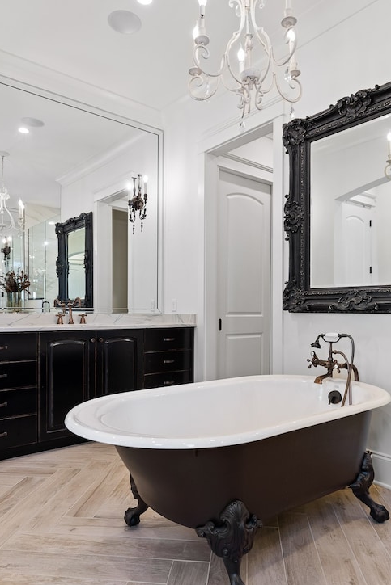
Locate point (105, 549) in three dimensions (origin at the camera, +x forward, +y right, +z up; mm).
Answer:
(1693, -367, -1054)

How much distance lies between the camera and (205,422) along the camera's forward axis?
225 cm

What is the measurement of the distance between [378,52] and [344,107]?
1.04 feet

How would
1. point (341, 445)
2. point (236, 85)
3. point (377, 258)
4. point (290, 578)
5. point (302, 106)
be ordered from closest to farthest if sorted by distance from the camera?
point (290, 578) → point (341, 445) → point (377, 258) → point (302, 106) → point (236, 85)

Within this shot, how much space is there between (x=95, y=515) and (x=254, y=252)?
2.72 meters

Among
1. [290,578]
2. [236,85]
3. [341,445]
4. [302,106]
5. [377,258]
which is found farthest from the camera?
[236,85]

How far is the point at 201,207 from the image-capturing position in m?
3.67

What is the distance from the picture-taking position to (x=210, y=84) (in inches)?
141

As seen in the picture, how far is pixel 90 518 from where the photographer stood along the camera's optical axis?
1.96 meters

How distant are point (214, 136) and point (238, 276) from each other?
1.21 meters

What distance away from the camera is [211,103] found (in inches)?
144

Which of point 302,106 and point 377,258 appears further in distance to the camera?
point 302,106

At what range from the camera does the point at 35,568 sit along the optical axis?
1.57 meters

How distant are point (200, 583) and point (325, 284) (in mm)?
1836

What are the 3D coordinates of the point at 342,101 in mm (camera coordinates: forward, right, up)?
(2572, 883, 1138)

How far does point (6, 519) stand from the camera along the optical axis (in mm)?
1956

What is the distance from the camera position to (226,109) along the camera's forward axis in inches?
138

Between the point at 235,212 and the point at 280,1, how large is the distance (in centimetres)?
160

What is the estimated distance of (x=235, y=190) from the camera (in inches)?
154

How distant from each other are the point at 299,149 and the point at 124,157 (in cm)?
169

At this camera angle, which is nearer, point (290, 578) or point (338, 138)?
point (290, 578)

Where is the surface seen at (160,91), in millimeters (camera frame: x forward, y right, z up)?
(3811, -297, 1741)

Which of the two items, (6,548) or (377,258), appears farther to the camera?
(377,258)
